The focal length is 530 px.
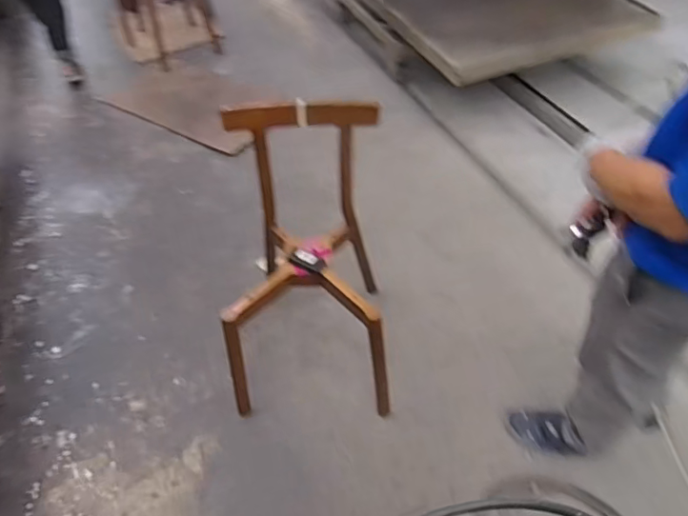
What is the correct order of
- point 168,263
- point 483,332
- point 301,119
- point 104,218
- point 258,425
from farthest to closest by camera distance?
point 104,218, point 168,263, point 483,332, point 258,425, point 301,119

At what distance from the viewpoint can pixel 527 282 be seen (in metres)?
1.875

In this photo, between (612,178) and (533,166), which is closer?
(612,178)

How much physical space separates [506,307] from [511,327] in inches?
2.91

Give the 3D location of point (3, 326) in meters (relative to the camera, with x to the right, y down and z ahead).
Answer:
(-1.271, 0.254, 1.989)

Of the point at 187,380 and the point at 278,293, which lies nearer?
the point at 278,293

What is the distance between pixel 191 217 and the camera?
2.364 m

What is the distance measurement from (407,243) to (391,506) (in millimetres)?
1033

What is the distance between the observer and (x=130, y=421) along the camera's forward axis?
1.682m

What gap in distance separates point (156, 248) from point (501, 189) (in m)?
1.503

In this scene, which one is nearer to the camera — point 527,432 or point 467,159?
point 527,432

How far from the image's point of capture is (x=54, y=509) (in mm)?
1506

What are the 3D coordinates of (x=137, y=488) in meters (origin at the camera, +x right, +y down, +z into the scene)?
(-0.591, 0.662, 1.527)

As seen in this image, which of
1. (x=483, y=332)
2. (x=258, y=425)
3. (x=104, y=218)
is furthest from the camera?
(x=104, y=218)

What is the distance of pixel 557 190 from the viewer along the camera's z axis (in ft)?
7.114

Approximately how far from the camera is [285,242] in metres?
1.639

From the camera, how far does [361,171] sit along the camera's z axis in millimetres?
2450

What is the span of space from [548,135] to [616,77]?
37.8 centimetres

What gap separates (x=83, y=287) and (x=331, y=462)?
1.226 m

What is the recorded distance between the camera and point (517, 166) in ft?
7.956

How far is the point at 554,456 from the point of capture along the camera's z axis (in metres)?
1.502

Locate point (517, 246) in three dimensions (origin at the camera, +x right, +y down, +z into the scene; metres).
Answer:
(0.655, -0.045, 2.007)

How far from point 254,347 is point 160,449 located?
1.398 ft
